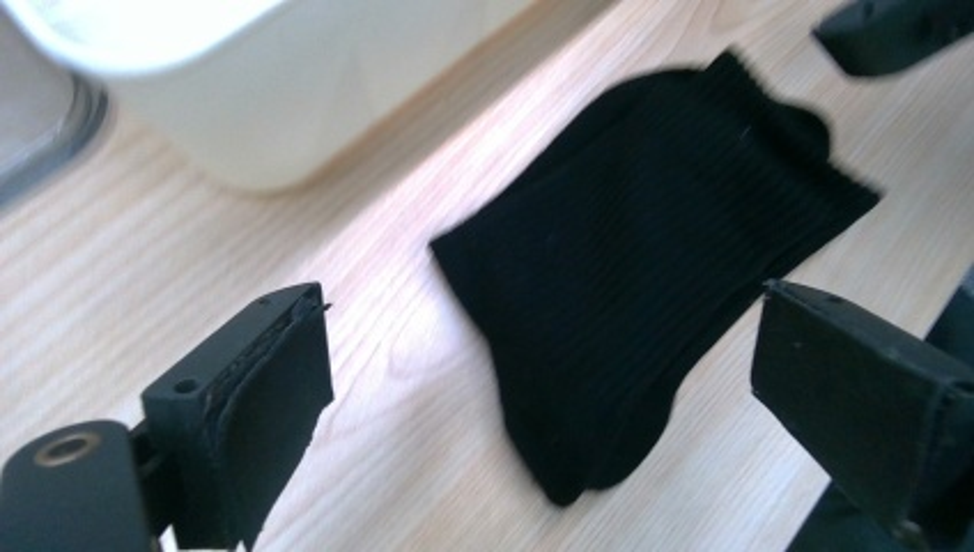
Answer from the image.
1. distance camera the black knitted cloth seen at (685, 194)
~0.186 meters
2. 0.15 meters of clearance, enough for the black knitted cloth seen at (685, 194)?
yes
